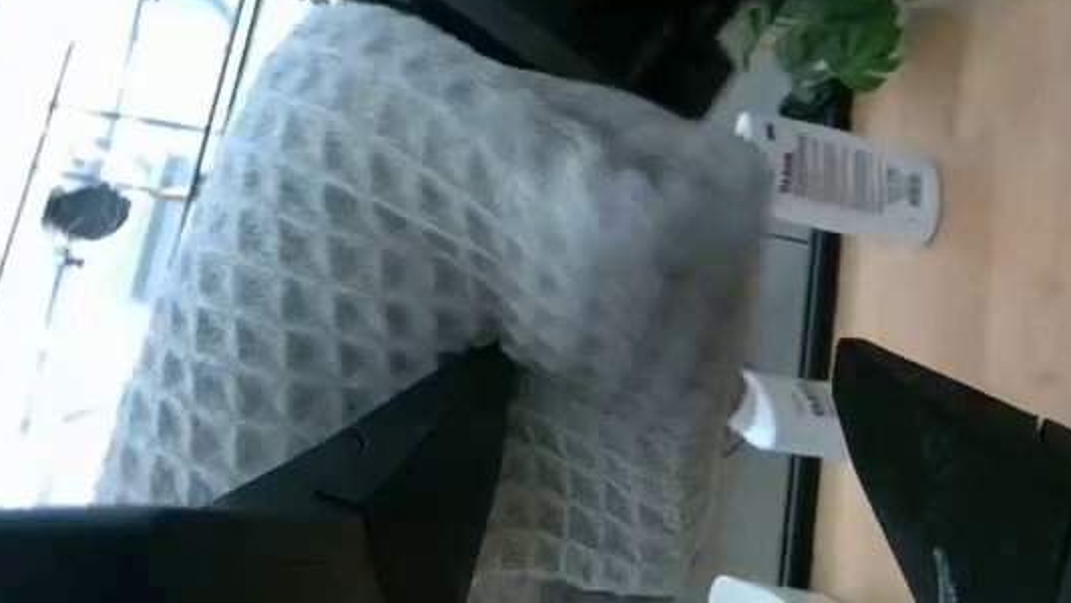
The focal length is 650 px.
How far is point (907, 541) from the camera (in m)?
0.09
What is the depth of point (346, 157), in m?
0.09
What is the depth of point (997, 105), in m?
0.42
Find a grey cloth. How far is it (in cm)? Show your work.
Pixel: (459, 202)
Edges: (184, 238), (733, 385)
Apparent span = sqrt((733 - 184)**2 + (385 - 238)**2) = 568 px
Actual span ~ 8.6 cm
Distance from the camera = focal length * actual span / apparent span = 650 * 8.6 / 568 = 9.8 cm
